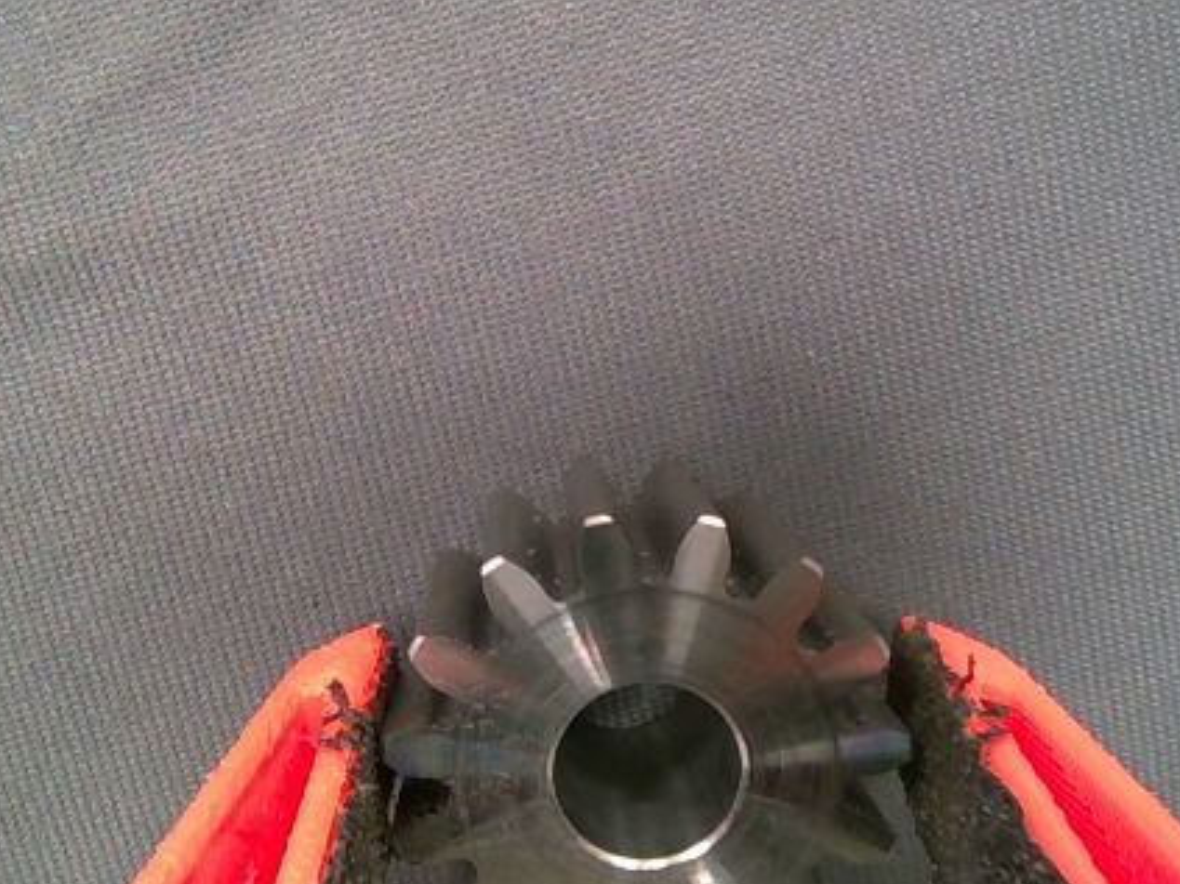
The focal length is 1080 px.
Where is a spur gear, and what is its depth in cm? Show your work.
Position in the image: (640, 726)
Edge pixels: (427, 609), (833, 870)
Size in pixels = sqrt((833 - 427)^2 + (870 - 609)^2) = 483 px
Real size ≈ 3.8 cm
Depth = focal length * real size / size in pixels = 1080 * 3.8 / 483 = 8.5 cm
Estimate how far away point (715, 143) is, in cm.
10.5
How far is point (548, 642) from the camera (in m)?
0.08
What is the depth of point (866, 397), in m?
0.11
